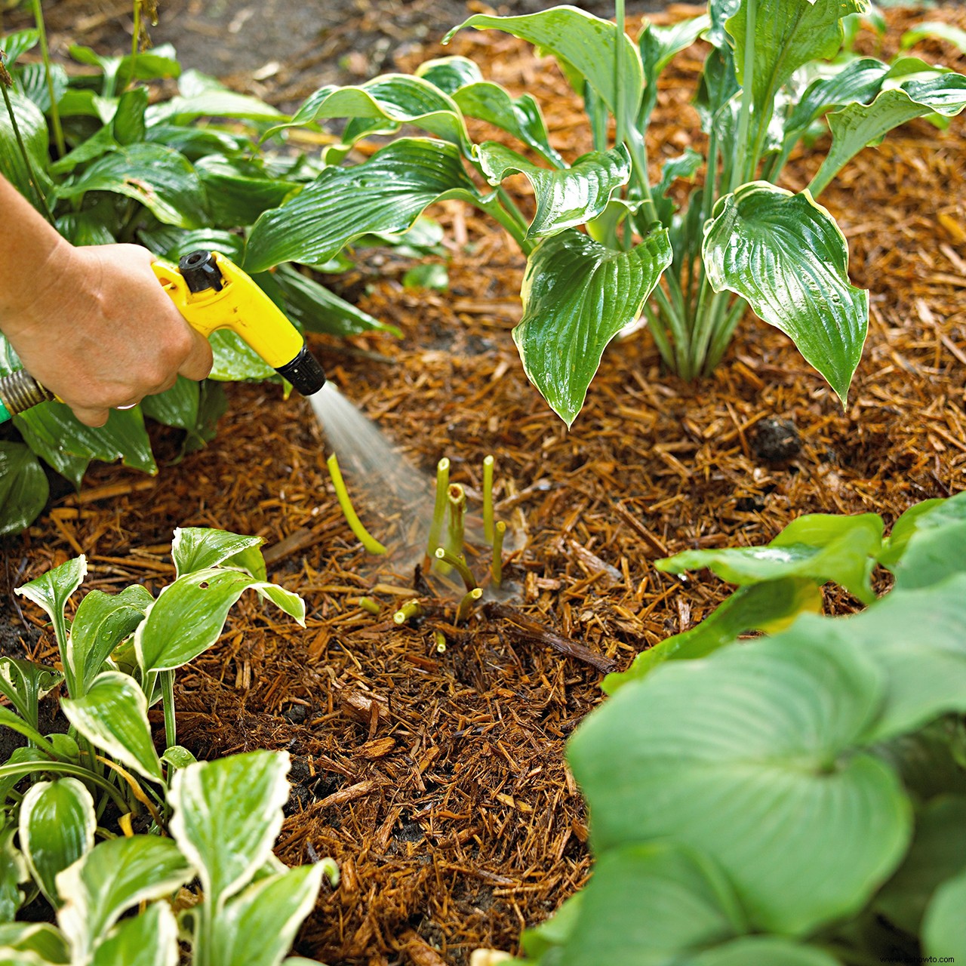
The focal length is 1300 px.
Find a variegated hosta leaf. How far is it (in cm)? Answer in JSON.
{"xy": [358, 202], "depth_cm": 77.5}
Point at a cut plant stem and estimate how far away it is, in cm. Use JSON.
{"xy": [350, 510], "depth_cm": 78.1}
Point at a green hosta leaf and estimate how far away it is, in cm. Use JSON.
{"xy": [755, 776], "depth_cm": 49.1}
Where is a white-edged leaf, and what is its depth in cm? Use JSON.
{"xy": [791, 275], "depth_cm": 72.1}
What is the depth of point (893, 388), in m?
0.863
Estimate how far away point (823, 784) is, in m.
0.491
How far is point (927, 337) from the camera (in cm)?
89.7
